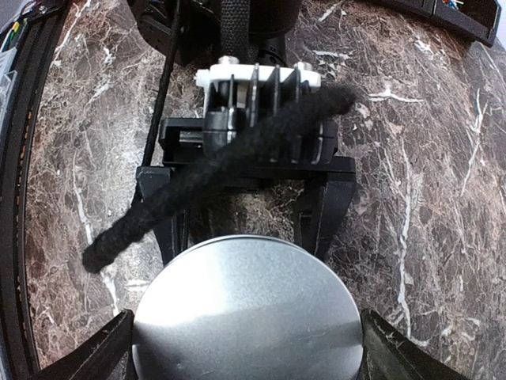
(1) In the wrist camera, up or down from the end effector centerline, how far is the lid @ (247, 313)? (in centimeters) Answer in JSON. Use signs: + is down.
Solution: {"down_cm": -1.4}
